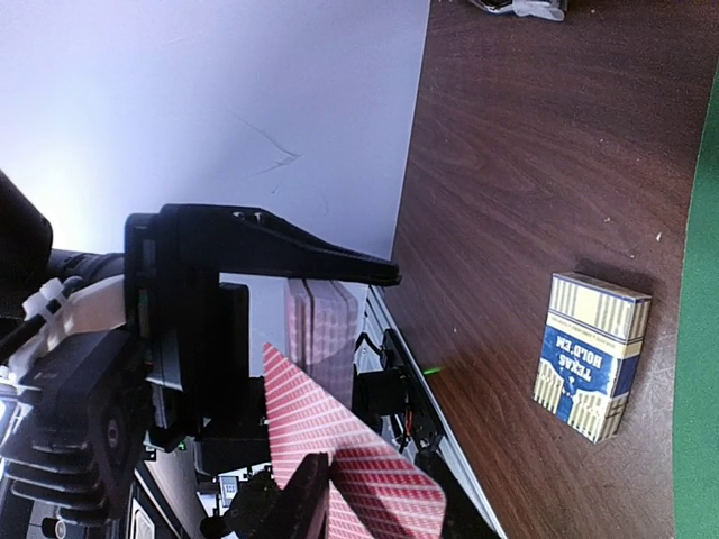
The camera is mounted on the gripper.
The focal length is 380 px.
> Who is nearer to the camera, the surface at <548, 506> or the surface at <85, 349>?
surface at <85, 349>
> Say which is more distant from the camera: the surface at <390, 311> or the surface at <575, 54>.
surface at <390, 311>
> Between the surface at <643, 20> and the surface at <142, 401>, which is at greater depth?
surface at <643, 20>
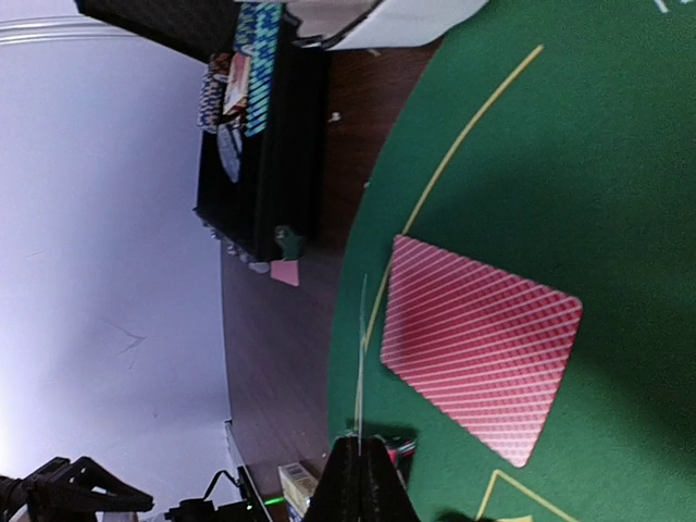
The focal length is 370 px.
> Who is nearer to the camera, the surface at <198, 506> or the surface at <353, 413>?
surface at <353, 413>
> Say which is more distant from the camera: the surface at <330, 244> or the surface at <449, 238>.
surface at <330, 244>
> Between the surface at <639, 177> and the surface at <252, 86>, which is at greater depth?
surface at <252, 86>
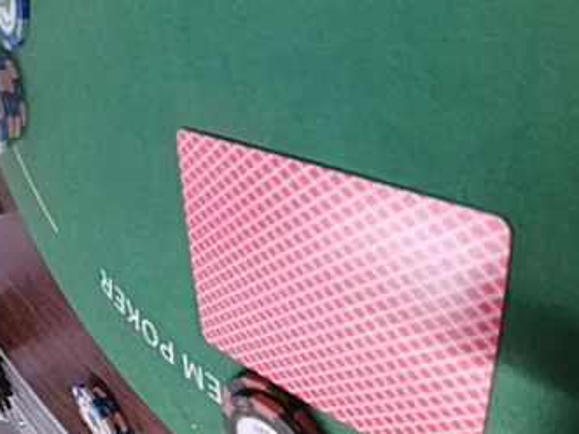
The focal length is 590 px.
> Who is nearer to the camera, the surface at <417, 144> or the surface at <279, 359>?
surface at <417, 144>
> Say which is more distant from the camera: the surface at <464, 433> or the surface at <107, 133>.
surface at <107, 133>
> Between the surface at <175, 167> and the surface at <60, 305>, which is at greater depth?
surface at <60, 305>
